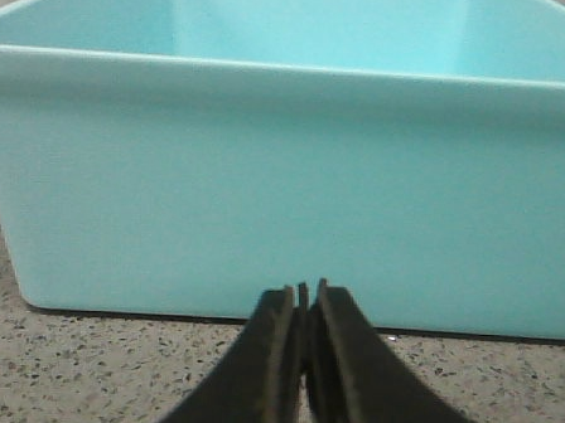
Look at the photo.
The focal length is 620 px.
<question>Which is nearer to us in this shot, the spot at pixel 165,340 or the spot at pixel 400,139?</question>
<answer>The spot at pixel 400,139.</answer>
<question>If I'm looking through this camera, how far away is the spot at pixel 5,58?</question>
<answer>Around 179 mm.</answer>
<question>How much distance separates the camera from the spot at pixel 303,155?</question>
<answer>Around 193 mm.</answer>
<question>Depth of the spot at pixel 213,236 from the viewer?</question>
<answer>Around 212 mm.</answer>
